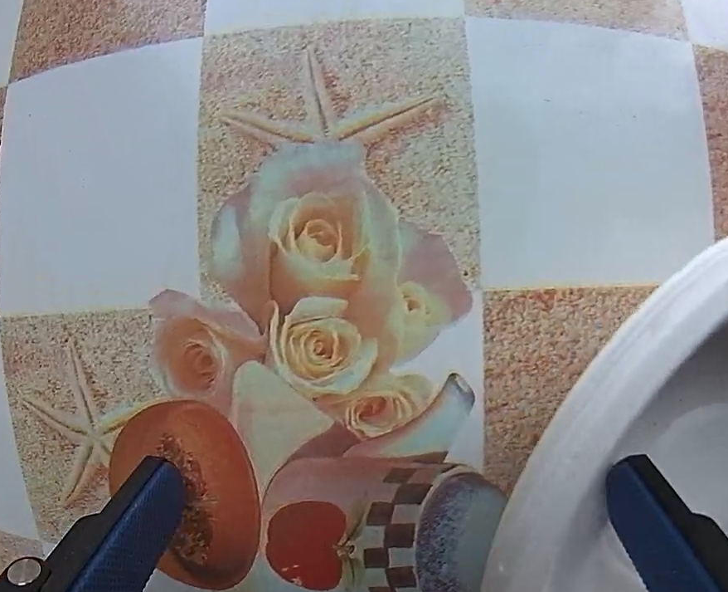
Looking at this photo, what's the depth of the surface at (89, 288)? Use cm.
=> 11.4 centimeters from the camera.
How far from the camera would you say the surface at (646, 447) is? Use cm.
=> It's 10.6 centimeters away.
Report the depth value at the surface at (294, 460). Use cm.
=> 11.4 centimeters.
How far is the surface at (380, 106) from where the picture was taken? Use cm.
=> Its depth is about 11.0 centimeters.
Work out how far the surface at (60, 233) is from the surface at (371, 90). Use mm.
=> About 85 millimeters, straight-line.
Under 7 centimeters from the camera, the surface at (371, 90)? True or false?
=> False
